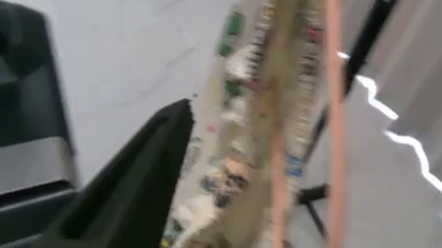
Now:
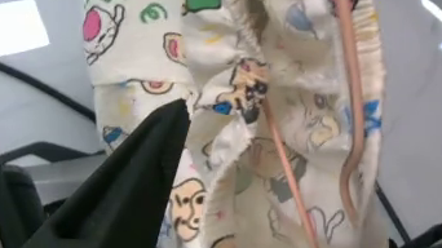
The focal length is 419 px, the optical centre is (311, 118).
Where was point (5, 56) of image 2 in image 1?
hidden
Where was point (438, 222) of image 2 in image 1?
out of view
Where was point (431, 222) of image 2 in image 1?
out of view
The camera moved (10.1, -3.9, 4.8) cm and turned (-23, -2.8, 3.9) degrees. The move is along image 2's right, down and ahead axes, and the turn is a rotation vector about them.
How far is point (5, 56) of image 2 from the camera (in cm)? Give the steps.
In image 1: hidden, so can't triangulate
Estimated depth ≈ 106.6 cm
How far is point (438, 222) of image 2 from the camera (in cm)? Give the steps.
In image 1: out of view, so can't triangulate
Estimated depth ≈ 119.2 cm
